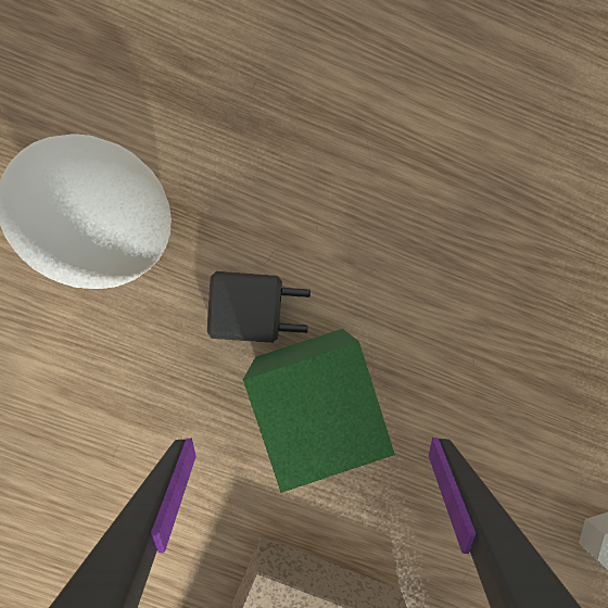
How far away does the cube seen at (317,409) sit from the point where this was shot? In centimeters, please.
15.2cm from the camera.
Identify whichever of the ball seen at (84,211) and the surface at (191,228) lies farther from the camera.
Farther: the surface at (191,228)
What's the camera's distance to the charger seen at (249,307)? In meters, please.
Approximately 0.180m.
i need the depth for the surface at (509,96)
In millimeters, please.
Its depth is about 201mm.
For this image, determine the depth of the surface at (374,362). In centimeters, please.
It's roughly 20.4cm from the lens.
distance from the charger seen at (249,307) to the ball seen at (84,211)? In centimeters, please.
Close to 8.0cm.
